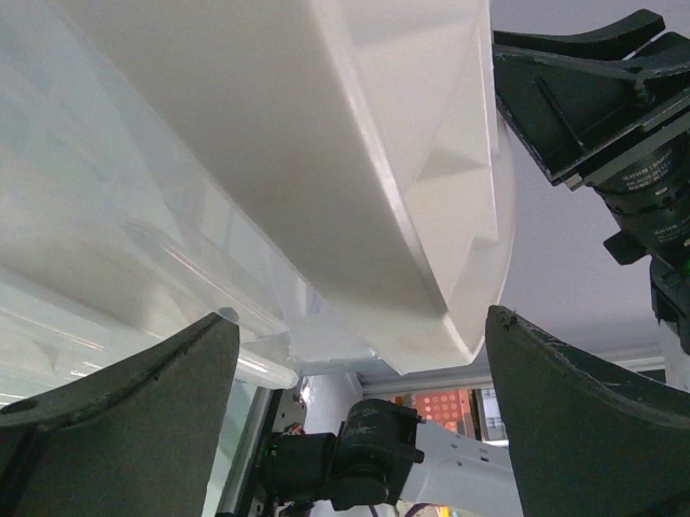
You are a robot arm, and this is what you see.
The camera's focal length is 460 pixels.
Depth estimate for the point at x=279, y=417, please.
49.3cm.
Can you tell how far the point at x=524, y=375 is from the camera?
11.0cm.
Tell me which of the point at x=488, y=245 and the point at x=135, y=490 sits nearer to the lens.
The point at x=135, y=490.
